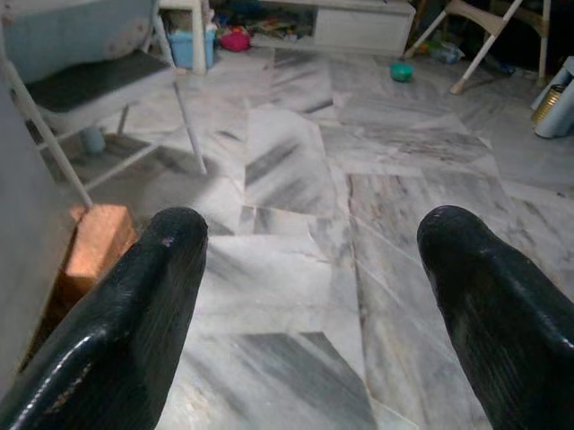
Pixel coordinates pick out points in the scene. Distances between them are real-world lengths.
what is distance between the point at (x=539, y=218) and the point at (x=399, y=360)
I get 82.0 centimetres.
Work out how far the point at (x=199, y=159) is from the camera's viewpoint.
125.6 centimetres from the camera.
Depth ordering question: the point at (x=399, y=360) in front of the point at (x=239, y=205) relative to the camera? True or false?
True
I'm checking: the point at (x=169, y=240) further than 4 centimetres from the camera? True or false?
True
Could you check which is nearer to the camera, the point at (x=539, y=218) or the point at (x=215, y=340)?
The point at (x=215, y=340), I think.
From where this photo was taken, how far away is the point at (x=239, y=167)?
About 134.8 centimetres from the camera.
